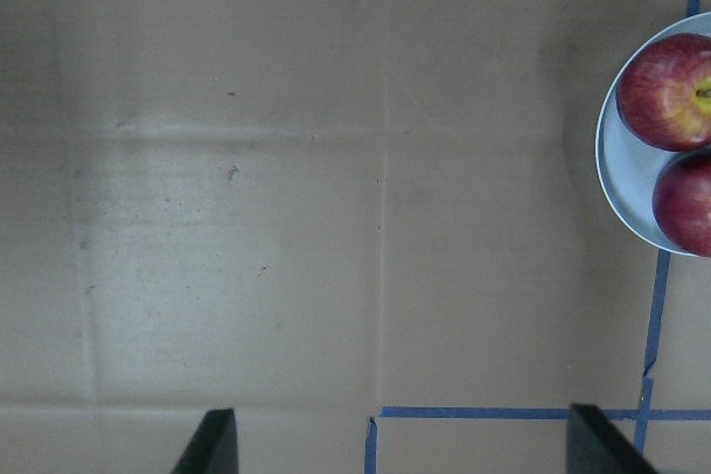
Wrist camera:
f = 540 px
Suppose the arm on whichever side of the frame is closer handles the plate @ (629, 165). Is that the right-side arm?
yes

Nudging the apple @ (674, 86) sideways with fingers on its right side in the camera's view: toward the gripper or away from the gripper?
toward the gripper

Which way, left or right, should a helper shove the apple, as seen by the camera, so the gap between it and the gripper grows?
right

